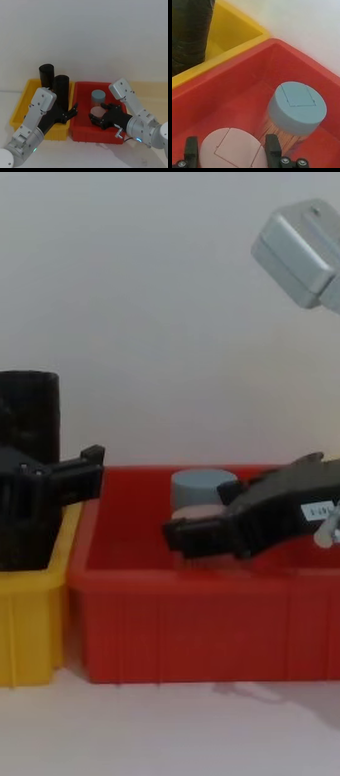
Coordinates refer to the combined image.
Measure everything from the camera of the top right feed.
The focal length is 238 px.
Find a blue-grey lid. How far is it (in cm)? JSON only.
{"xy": [297, 109], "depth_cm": 20.3}
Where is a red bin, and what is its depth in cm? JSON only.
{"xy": [179, 93], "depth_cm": 20.6}
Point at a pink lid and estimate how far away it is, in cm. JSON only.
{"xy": [233, 158], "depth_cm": 15.5}
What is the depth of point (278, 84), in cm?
31.2
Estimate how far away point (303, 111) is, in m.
0.203
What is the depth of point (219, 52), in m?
0.350
